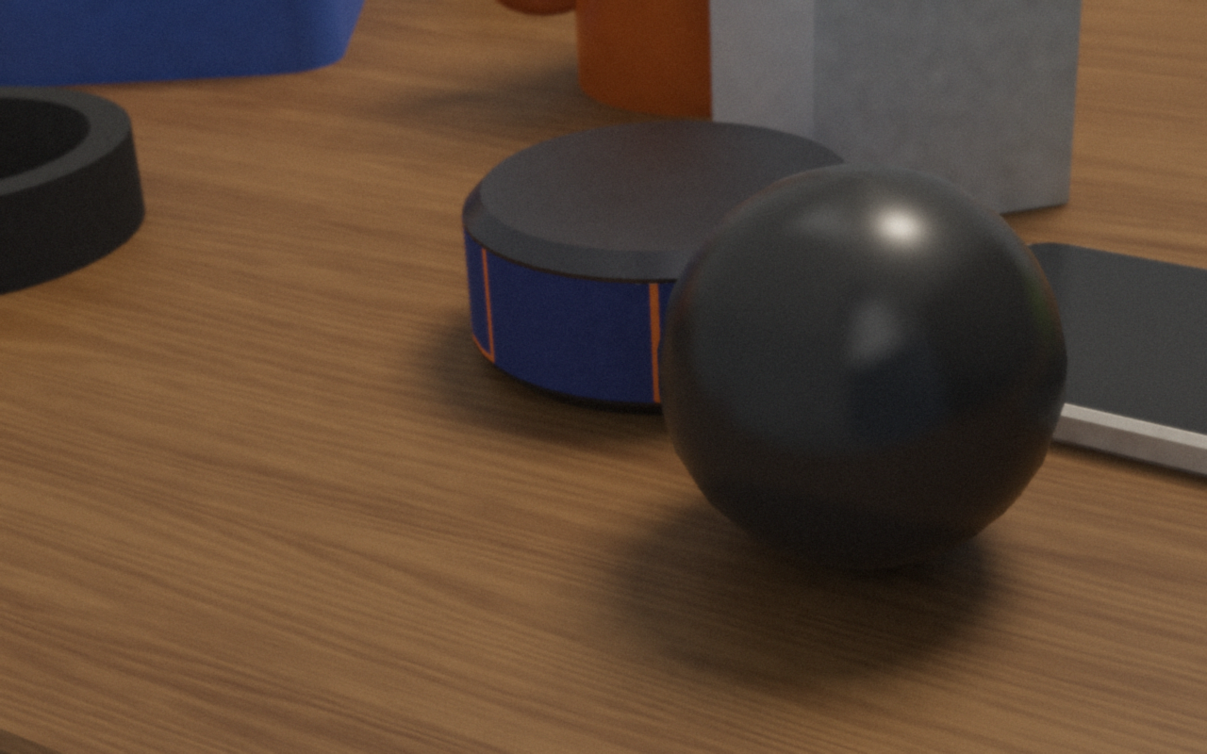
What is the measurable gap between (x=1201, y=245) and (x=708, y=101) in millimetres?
155

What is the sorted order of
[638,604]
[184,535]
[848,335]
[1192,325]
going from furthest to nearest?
[1192,325] > [184,535] > [638,604] > [848,335]

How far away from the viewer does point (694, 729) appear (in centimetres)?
28.1

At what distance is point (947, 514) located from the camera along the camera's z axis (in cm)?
29.0

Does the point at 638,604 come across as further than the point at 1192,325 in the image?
No

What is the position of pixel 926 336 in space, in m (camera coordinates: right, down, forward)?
(0.048, -0.006, 0.279)

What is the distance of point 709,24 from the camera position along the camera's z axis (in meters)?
0.53

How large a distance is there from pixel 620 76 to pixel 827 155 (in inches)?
6.10

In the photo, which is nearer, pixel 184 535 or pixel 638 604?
pixel 638 604

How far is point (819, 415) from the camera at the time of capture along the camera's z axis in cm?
28.1

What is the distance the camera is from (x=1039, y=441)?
0.29 metres

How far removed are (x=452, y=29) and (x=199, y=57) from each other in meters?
0.09

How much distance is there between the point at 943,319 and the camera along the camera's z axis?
28.1 centimetres

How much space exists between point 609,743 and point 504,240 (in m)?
0.12

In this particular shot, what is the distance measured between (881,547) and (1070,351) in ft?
0.32

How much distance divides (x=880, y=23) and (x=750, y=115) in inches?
2.21

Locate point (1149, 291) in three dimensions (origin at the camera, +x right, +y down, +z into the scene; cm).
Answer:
(11.4, -1.8, 39.5)

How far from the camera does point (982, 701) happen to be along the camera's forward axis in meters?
0.28

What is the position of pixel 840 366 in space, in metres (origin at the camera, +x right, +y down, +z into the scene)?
(0.035, -0.002, 0.280)

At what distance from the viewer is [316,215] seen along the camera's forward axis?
48.1cm

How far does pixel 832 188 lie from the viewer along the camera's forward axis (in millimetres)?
295

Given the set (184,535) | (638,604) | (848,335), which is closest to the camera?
(848,335)

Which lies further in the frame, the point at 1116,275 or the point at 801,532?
the point at 1116,275
